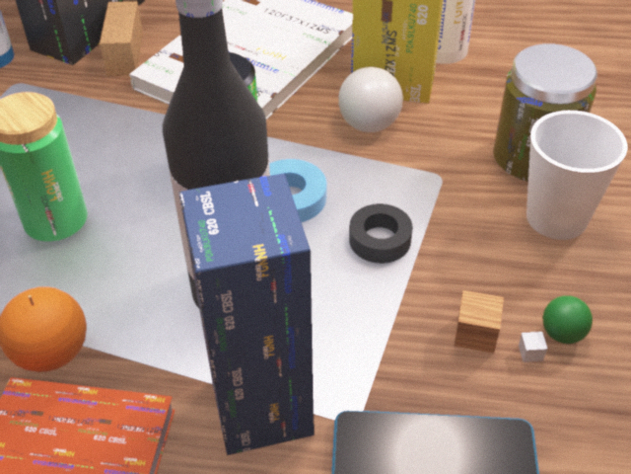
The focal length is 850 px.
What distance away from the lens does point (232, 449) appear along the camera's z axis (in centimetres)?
63.8

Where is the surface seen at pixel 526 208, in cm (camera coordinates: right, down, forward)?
(20.1, -2.7, 80.8)

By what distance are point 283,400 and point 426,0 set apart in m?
0.442

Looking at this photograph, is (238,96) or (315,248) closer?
(238,96)

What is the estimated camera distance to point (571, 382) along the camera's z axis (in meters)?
0.686

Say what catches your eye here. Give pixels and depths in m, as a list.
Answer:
- jar [538,97]: 0.772 m
- box [121,39]: 0.945 m
- ball [370,100]: 0.852 m

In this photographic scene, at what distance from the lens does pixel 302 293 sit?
0.527 metres

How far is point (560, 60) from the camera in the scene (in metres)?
0.793

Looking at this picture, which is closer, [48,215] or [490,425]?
[490,425]

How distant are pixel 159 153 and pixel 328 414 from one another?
354 mm

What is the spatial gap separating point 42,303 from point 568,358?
1.396 feet

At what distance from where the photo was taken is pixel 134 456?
623 mm

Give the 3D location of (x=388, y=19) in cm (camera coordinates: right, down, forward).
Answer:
(7.5, -22.1, 86.7)

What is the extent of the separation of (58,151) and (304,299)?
314 mm

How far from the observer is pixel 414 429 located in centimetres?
64.8

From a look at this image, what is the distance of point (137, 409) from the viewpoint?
2.133 ft

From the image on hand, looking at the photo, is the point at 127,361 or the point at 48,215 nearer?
the point at 127,361

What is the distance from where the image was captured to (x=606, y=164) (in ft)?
2.520
